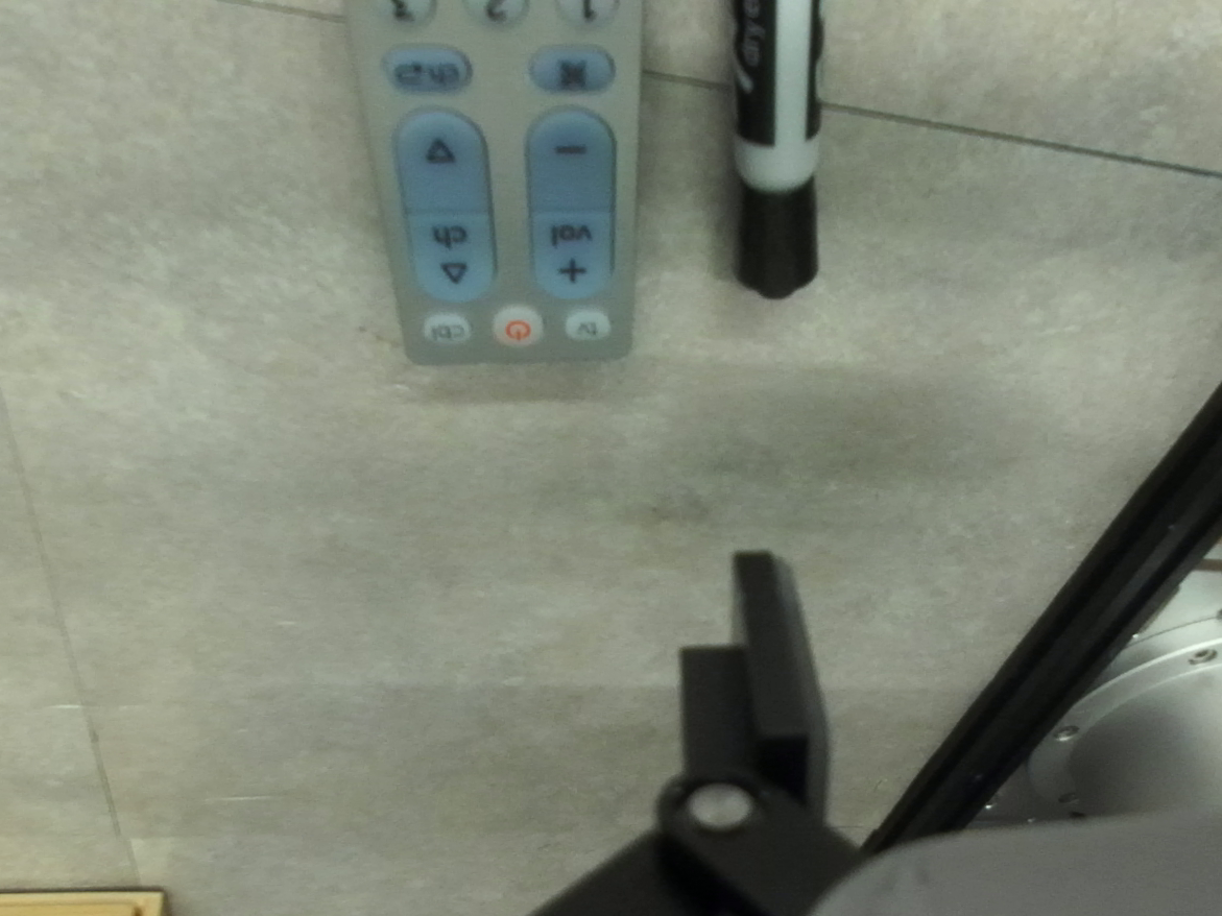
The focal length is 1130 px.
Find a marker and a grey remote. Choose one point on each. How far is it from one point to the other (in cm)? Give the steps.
Marker: at (776, 146), depth ≈ 20.8 cm
Grey remote: at (507, 198), depth ≈ 20.4 cm
Gap across the image ≈ 5.0 cm
Depth gap = 20.8 − 20.4 = 0.4 cm
Straight-line distance = √(gap across the image² + depth gap²) = √(5.0² + 0.4²) = 5.0 cm
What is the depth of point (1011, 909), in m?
0.076
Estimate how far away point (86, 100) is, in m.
0.202
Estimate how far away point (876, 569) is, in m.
0.338
